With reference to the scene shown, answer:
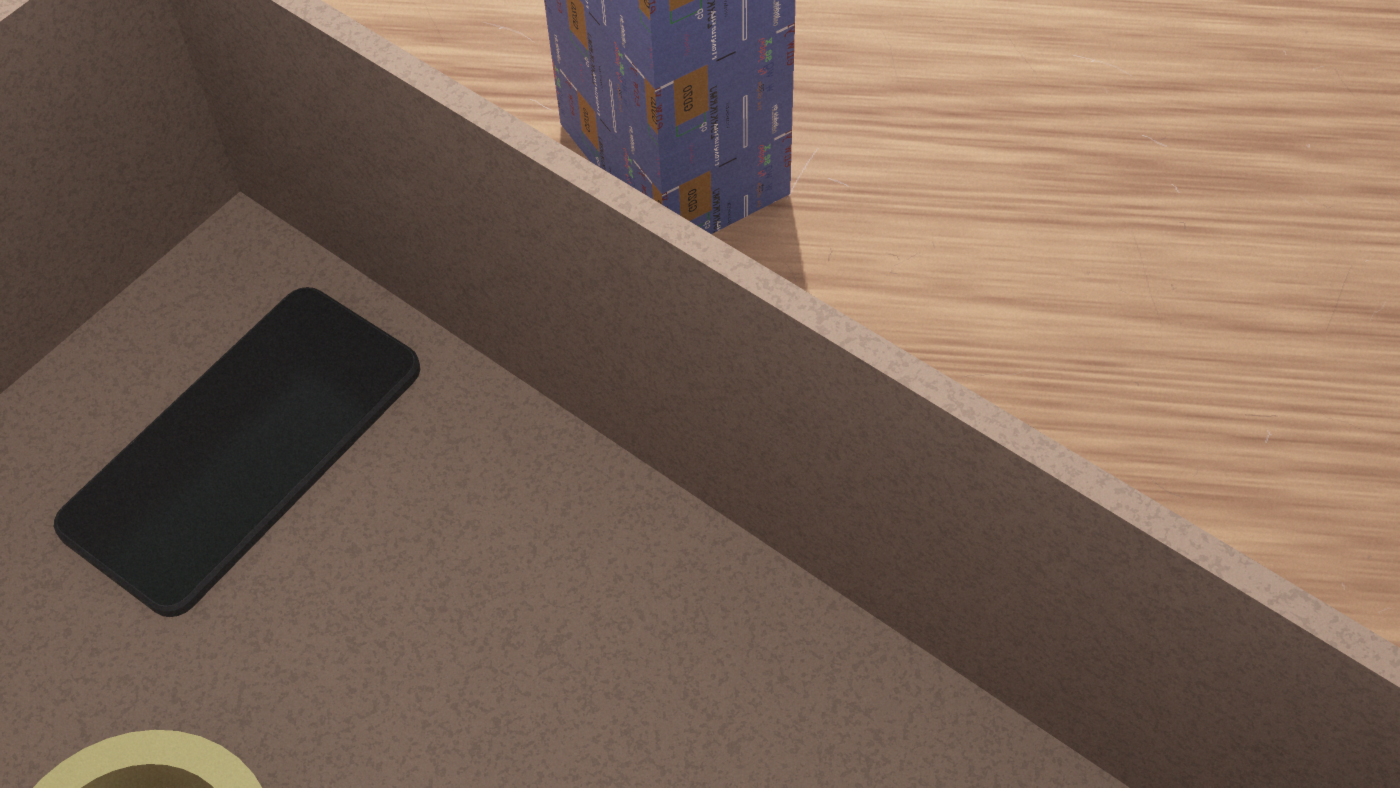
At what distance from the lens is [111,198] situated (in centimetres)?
77.7

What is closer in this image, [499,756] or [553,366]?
[499,756]

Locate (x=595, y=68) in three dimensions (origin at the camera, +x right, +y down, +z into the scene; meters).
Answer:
(-0.046, -0.143, 0.781)

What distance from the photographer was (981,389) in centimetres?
77.6

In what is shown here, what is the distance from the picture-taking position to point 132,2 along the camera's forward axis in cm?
72.6

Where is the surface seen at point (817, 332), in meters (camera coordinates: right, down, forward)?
(0.039, -0.020, 0.587)

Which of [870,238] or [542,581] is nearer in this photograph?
[542,581]

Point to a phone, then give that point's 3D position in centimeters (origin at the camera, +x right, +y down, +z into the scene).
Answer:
[236,450], at (-19.7, 2.4, 75.5)

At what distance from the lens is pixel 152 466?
752 millimetres

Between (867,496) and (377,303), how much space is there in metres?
0.274

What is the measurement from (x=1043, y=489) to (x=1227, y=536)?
20.4 cm

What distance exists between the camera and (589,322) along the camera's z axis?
0.695 metres

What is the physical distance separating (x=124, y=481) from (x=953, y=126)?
41.7cm

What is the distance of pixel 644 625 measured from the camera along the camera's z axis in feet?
2.342

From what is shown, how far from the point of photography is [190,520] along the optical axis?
737mm

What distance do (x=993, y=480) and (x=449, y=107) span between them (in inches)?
9.40

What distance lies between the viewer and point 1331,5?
35.42 inches

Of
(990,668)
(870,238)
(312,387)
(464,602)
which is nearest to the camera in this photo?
(990,668)
